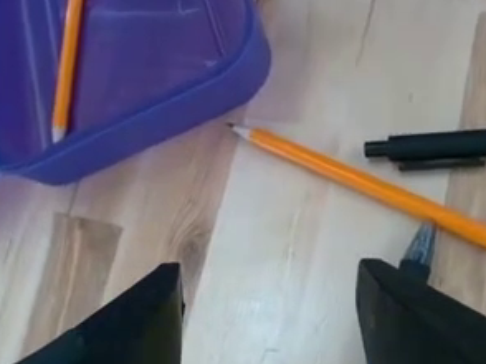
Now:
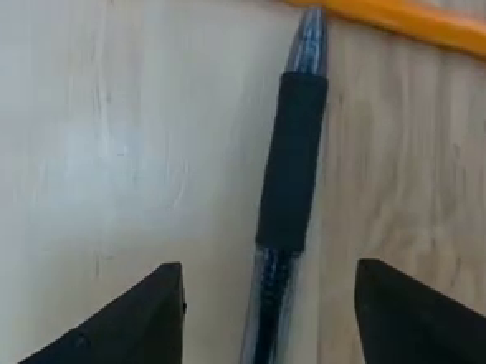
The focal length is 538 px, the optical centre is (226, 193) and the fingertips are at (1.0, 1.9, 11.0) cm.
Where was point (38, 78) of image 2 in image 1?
[255, 234]
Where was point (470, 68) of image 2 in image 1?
out of view
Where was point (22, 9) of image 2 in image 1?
[254, 194]
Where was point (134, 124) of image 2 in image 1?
[305, 271]
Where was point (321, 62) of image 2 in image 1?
[428, 256]
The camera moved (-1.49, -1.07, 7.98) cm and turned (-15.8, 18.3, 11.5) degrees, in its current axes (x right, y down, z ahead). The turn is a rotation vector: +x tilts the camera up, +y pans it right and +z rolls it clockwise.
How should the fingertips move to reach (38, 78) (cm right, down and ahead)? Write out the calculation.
Same point in image 1: (255, 234)
Lens distortion: small
Without the rotation = (255, 234) rotated by (15.8, -18.3, -11.5) degrees = (71, 94)
Parallax in x = 71 − 38 = 33 px
Pixels from centre = 71 − 226 = -155 px
Depth = (focal length × move right − pixels from centre × move ahead) ÷ parallax = (538 × (-1.49) − (-155) × 7.98) ÷ 33 = (-801.62 − (-1236.9)) ÷ 33 = 435.28 ÷ 33 = 13.2 cm
Right of the camera = (x − centre x) × depth ÷ focal length = (38 − 226) × 13.2 ÷ 538 = -4.6 cm
Down from the camera = (y − centre y) × depth ÷ focal length = (78 − 193) × 13.2 ÷ 538 = -2.8 cm
From the fingertips = (right, down, depth) − fingertips = (-4.6, -2.8, 13.2) − (1.0, 1.9, 11.0) = (-5.6, -4.7, 2.2) cm
Is that point where the fingertips would close? no
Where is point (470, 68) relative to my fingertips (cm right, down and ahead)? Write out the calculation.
Same point in image 1: out of view, so can't triangulate
Depth ≈ 12.3 cm
Right of the camera = (x − centre x) × depth ÷ focal length = (470 − 226) × 12.3 ÷ 538 = 5.6 cm
Down from the camera = (y − centre y) × depth ÷ focal length = (68 − 193) × 12.3 ÷ 538 = -2.9 cm
From the fingertips = (right, down, depth) − fingertips = (5.6, -2.9, 12.3) − (1.0, 1.9, 11.0) = (4.6, -4.8, 1.3) cm
Is that point where the fingertips would close? no
